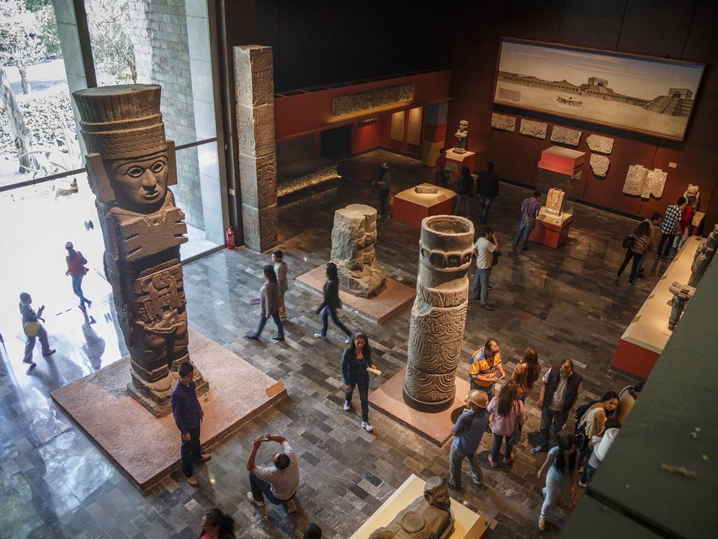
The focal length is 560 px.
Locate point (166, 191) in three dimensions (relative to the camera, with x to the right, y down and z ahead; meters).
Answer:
(-2.20, -0.89, 6.42)

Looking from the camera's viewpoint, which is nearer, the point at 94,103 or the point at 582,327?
the point at 94,103

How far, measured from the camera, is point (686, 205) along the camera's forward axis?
1165 centimetres

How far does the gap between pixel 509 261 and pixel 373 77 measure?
20.3 feet

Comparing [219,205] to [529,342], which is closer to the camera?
[529,342]

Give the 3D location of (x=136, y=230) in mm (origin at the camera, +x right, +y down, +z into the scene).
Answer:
(-2433, -424, 6148)

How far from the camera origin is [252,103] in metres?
10.3

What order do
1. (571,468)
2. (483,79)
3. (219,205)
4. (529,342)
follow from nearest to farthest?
(571,468) → (529,342) → (219,205) → (483,79)

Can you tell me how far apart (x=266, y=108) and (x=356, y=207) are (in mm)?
2551

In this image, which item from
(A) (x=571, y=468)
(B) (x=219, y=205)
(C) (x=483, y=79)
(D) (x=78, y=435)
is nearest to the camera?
(A) (x=571, y=468)

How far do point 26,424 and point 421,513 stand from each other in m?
5.26

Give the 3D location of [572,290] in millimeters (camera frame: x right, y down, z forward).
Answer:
(4087, 393, 10648)

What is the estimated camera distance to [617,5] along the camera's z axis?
41.5ft

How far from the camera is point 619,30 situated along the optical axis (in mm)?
12789

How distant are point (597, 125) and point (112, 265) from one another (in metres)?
12.0

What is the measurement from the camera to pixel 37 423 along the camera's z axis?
282 inches

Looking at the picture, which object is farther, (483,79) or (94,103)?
(483,79)

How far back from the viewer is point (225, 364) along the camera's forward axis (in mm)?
8086

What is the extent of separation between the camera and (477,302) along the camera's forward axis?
10.1 meters

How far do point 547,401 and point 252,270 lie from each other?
620cm

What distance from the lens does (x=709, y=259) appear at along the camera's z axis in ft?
29.5

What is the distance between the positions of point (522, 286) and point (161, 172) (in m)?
7.08

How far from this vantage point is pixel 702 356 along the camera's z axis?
6.27 ft
